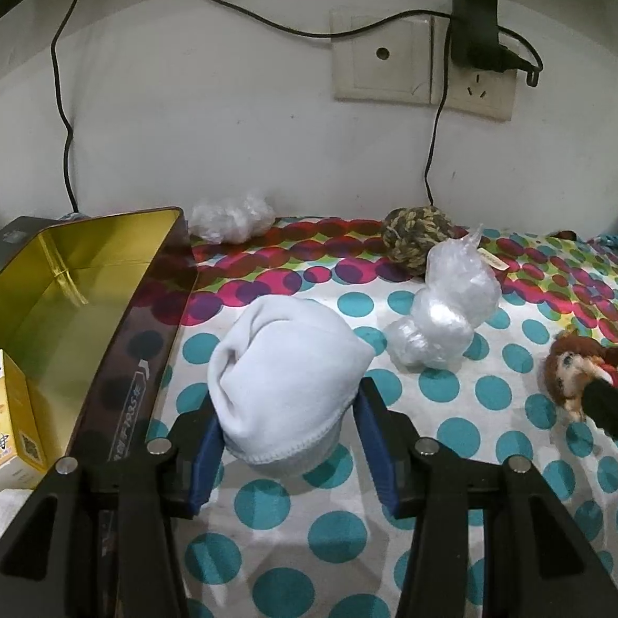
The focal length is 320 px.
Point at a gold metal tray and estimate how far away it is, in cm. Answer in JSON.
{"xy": [56, 305], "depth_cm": 22.3}
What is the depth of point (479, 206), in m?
0.286
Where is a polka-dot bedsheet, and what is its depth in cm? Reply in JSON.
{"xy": [307, 545], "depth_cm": 10.6}
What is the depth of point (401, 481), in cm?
6.8
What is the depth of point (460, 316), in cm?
15.0
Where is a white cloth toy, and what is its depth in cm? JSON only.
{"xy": [284, 374], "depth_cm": 9.8}
